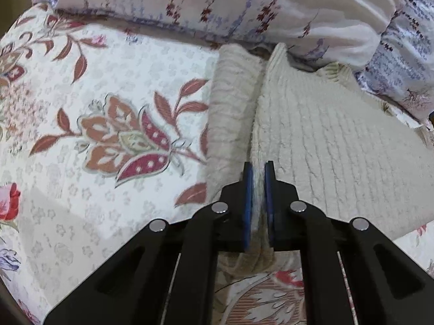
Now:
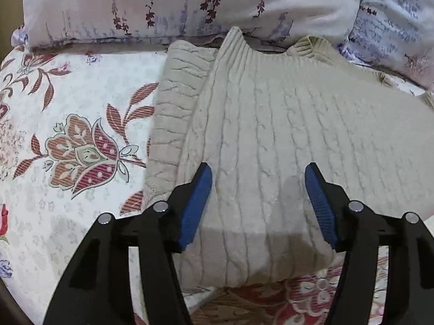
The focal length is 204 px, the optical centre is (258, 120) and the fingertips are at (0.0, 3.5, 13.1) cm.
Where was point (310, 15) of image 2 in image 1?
[343, 44]
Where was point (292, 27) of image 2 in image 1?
[326, 52]
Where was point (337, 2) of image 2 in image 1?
[366, 37]
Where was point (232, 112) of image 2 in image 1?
[285, 120]
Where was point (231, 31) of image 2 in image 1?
[278, 46]
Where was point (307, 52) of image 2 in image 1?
[333, 76]
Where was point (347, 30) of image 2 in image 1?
[367, 62]
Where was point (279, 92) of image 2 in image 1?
[316, 109]
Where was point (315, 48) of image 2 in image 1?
[340, 74]
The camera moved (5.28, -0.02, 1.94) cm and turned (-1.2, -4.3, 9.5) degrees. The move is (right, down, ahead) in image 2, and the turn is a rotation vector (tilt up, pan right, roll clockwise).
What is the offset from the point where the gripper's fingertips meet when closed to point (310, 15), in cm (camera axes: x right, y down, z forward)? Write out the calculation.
In image 1: (343, 44)
Lens distortion: too large to triangulate
Depth ≈ 21.9 cm
Right of the camera ≈ 6.4 cm
Down from the camera ≈ -12.8 cm
Offset = (right, down, depth) − fingertips = (6.4, -12.8, 21.9) − (0.0, 3.5, 13.1) = (6.4, -16.3, 8.8) cm
Would the fingertips close on that exact spot? no
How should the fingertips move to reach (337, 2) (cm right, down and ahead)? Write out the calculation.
In image 1: (366, 37)
Lens distortion: too large to triangulate
Depth ≈ 22.1 cm
Right of the camera ≈ 10.4 cm
Down from the camera ≈ -15.5 cm
Offset = (right, down, depth) − fingertips = (10.4, -15.5, 22.1) − (0.0, 3.5, 13.1) = (10.4, -19.0, 9.0) cm
Would the fingertips close on that exact spot? no
